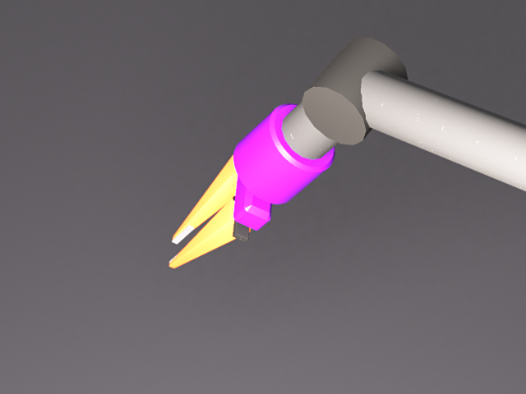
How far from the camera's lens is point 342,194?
1989 mm

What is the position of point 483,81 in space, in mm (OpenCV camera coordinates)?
(251, -131, 2088)

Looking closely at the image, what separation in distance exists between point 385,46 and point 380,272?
539mm

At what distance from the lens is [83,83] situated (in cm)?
211.6

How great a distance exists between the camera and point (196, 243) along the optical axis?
1561 millimetres

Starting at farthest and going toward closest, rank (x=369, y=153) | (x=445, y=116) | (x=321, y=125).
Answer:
(x=369, y=153) → (x=321, y=125) → (x=445, y=116)

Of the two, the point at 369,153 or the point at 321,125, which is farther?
the point at 369,153

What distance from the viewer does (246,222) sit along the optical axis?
1500mm

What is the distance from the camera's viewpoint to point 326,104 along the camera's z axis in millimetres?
1404

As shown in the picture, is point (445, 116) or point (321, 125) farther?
point (321, 125)

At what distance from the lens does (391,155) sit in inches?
79.62

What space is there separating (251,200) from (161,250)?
473 mm

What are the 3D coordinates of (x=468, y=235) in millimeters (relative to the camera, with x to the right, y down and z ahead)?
(217, 40, 1945)

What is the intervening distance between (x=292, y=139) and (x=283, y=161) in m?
0.019

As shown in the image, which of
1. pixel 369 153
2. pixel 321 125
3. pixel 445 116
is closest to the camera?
pixel 445 116

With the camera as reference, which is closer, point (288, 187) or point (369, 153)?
point (288, 187)

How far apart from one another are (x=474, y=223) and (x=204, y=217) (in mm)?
455

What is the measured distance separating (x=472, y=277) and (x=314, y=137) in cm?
51.6

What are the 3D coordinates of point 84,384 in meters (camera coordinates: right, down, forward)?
(-0.179, 0.188, 1.843)

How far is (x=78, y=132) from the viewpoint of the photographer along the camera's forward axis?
6.779ft

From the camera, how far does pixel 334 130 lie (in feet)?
4.663

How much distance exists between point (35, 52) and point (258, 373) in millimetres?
533

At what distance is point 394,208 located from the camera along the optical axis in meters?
1.973
